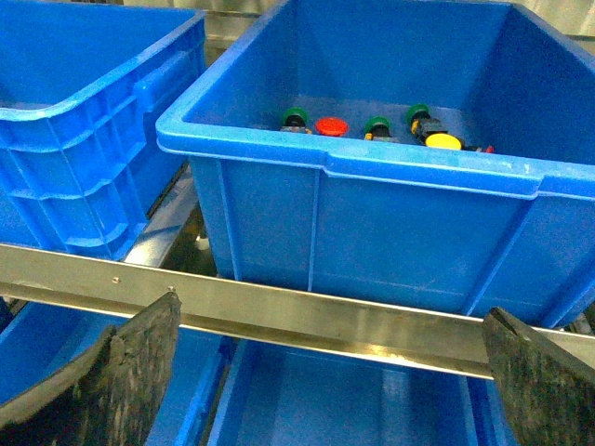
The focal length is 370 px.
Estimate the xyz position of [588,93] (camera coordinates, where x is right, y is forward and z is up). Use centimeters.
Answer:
(27.6, 34.9, 12.8)

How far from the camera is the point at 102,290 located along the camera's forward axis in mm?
339

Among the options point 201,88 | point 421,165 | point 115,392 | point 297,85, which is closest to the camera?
point 115,392

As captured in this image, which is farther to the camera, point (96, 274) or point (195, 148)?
point (96, 274)

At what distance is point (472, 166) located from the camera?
208 millimetres

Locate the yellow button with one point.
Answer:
[442,141]

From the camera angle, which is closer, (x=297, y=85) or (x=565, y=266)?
(x=565, y=266)

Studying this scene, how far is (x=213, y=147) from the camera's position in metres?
0.233

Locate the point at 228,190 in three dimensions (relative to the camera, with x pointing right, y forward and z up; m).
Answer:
(-0.049, 0.264, 0.026)

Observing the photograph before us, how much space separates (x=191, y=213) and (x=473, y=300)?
0.972ft

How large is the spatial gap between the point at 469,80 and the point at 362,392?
64.7 cm

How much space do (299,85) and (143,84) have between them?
36.3 cm

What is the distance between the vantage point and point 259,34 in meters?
0.411

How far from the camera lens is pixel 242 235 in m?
0.300

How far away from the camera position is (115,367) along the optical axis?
2.86 inches

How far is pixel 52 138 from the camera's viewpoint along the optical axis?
273mm

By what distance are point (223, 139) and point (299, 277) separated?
14.4cm

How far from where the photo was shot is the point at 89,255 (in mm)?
357

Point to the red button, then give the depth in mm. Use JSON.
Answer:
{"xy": [331, 125], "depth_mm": 543}
